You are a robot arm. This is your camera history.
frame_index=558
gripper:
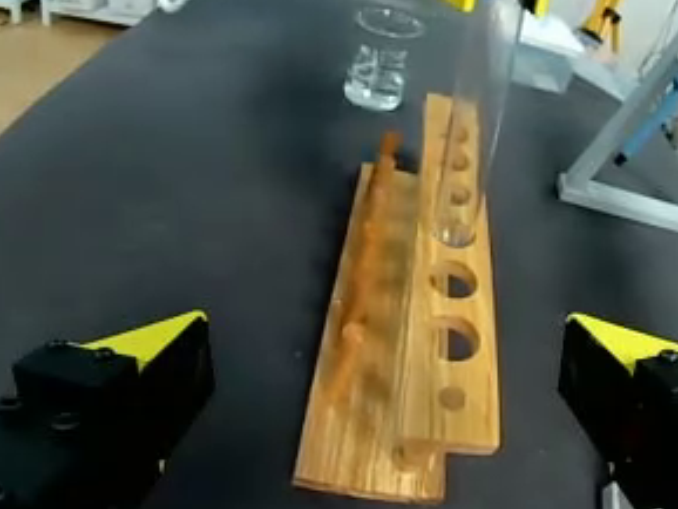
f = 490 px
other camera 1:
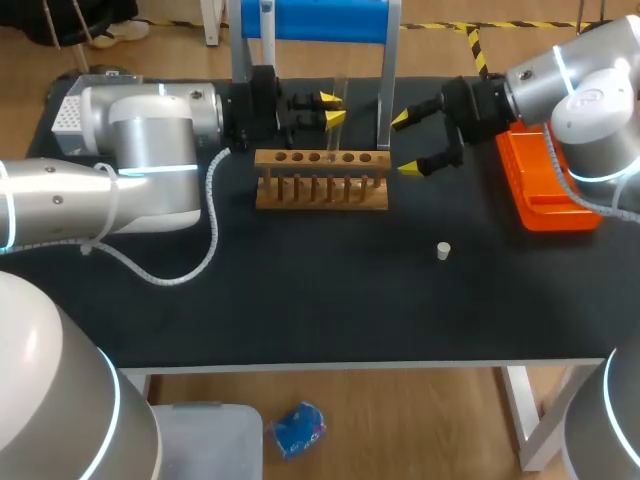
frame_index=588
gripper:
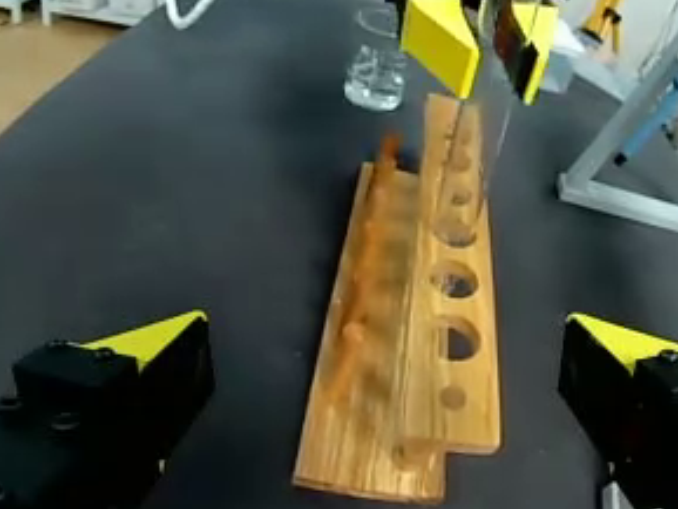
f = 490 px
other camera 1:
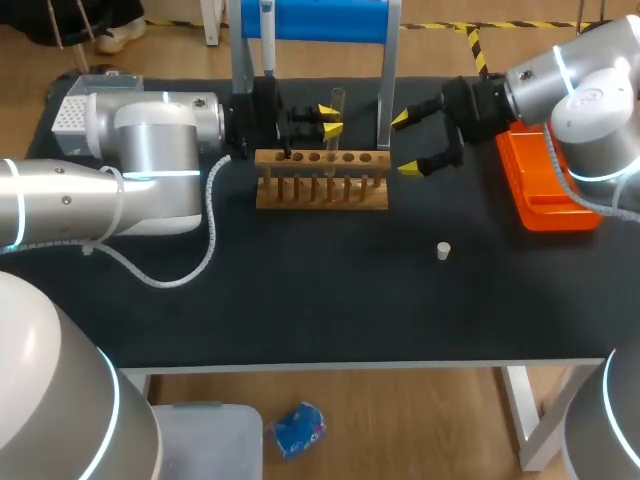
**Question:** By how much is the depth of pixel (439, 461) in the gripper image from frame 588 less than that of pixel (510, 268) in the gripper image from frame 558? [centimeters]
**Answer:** 11.8

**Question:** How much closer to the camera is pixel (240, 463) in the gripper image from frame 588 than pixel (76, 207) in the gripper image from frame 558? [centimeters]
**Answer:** 9.0

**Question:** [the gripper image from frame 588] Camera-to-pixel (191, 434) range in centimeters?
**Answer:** 22.5

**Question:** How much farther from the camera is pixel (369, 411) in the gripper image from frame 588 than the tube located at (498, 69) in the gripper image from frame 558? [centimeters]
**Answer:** 7.9

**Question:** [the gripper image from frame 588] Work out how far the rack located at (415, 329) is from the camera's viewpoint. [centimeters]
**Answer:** 18.6

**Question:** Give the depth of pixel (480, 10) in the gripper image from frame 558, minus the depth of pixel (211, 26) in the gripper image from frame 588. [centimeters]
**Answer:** -39.9

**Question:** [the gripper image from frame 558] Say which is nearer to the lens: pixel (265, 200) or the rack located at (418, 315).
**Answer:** rack located at (418, 315)

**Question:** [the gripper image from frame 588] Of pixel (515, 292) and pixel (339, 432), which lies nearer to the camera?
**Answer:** pixel (339, 432)

